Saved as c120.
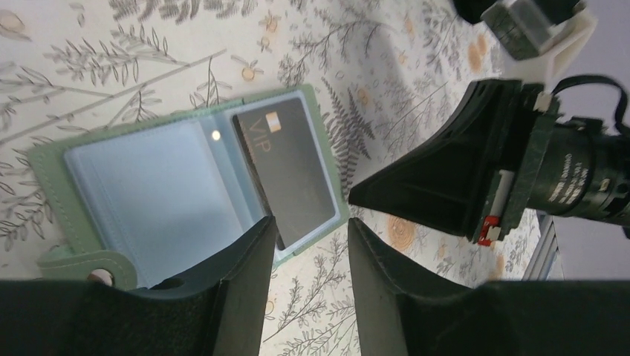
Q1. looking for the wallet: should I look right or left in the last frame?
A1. left

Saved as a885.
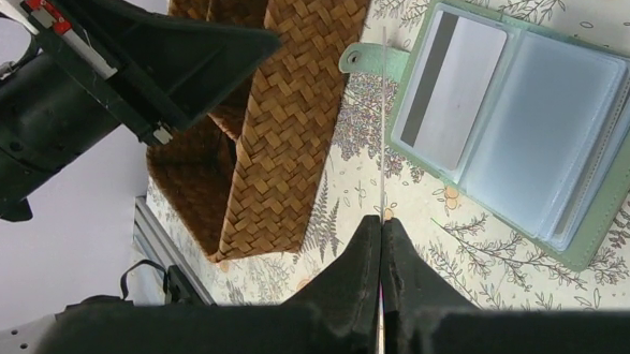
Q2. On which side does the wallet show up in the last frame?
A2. right

